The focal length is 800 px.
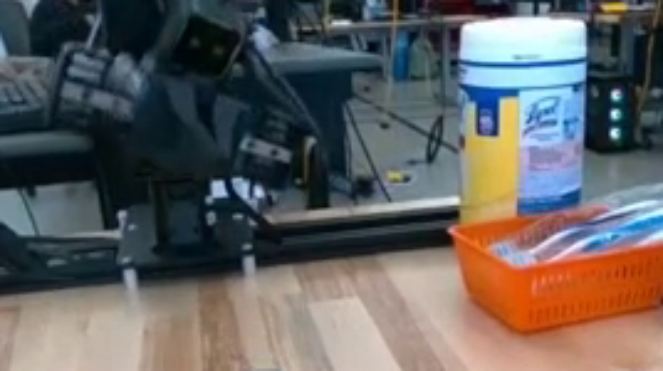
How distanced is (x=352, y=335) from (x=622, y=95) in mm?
4417

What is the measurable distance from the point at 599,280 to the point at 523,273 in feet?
0.217

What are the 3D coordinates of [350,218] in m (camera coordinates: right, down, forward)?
(0.020, 0.036, 0.838)

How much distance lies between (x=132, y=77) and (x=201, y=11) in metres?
0.067

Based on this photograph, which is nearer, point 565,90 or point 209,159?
point 209,159

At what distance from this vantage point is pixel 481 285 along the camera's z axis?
0.630 meters

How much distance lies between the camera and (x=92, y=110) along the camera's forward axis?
1.819 feet

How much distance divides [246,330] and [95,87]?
8.27 inches

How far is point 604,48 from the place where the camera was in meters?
4.943

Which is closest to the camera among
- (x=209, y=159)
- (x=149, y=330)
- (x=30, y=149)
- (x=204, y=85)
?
(x=209, y=159)

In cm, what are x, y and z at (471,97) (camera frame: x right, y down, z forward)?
(12.0, -7.4, 69.1)

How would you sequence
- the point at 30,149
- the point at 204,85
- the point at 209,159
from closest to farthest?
the point at 209,159
the point at 204,85
the point at 30,149

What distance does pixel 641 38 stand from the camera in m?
4.684

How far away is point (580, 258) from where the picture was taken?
574 millimetres

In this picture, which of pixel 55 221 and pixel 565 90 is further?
pixel 55 221

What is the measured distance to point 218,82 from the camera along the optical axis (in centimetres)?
59.3

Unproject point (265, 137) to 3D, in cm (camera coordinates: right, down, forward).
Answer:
(-4.9, -3.5, 61.7)

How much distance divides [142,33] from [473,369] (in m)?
0.348

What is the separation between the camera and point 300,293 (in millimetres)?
689

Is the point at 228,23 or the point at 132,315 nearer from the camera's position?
the point at 228,23

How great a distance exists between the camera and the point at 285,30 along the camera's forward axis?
1584mm

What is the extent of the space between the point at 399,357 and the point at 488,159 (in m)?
0.212

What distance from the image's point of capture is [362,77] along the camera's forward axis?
125.8 centimetres
